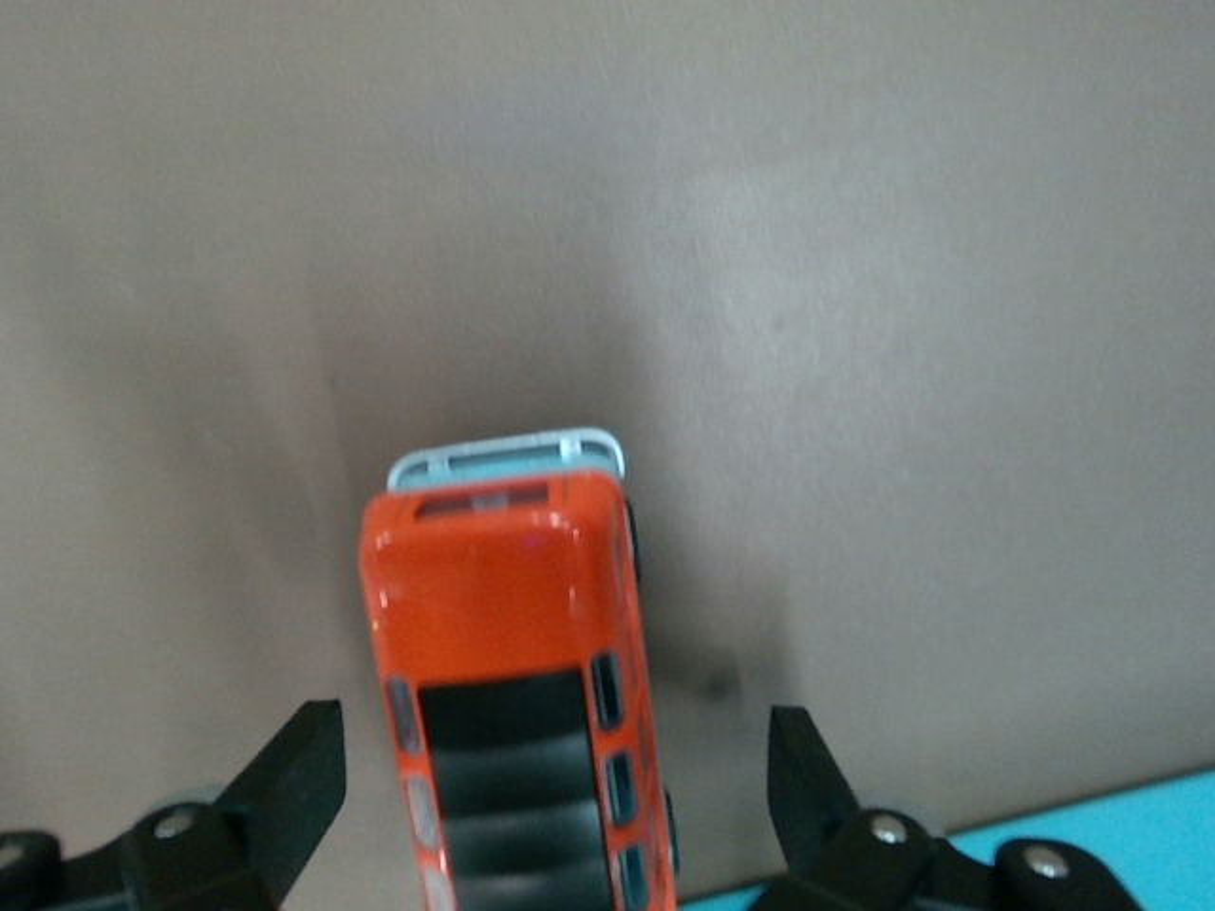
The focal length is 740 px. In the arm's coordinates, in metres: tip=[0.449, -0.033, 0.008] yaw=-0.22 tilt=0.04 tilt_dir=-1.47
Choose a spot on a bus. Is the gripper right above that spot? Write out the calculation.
Bus: pixel (517, 686)
Where the gripper would land: (563, 725)
Offset right in the picture ≈ -0.004 m
Offset up in the picture ≈ 0.029 m
Picture right, in the arm's axes = (cos(yaw), sin(yaw)) = (cos(-0.22), sin(-0.22)) = (0.976, -0.218)
Picture up, in the arm's axes = (-sin(yaw), cos(yaw)) = (0.218, 0.976)
Move = offset right × picture right + offset up × picture up = -0.004 × (0.976, -0.218) + 0.029 × (0.218, 0.976) = (0.002, 0.029) m
Target = tip + move = (0.449, -0.033) + (0.002, 0.029) = (0.451, -0.004) m
Length of the move = √(0.002² + 0.029²) = 0.029 m
Lined up (within 0.02 m)? 0.029 ≥ 0.02, so no
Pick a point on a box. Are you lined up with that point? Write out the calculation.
Box: pixel (1136, 832)
Where the gripper would land: (563, 725)
Offset right in the picture ≈ 0.135 m
Offset up in the picture ≈ -0.032 m
Picture right, in the arm's axes = (cos(yaw), sin(yaw)) = (cos(-0.22), sin(-0.22)) = (0.976, -0.218)
Picture up, in the arm's axes = (-sin(yaw), cos(yaw)) = (0.218, 0.976)
Move = offset right × picture right + offset up × picture up = 0.135 × (0.976, -0.218) + (-0.032) × (0.218, 0.976) = (0.125, -0.061) m
Target = tip + move = (0.449, -0.033) + (0.125, -0.061) = (0.574, -0.094) m
Length of the move = √(0.125² + (-0.061)²) = 0.139 m
Lined up (within 0.02 m)? 0.139 ≥ 0.02, so no
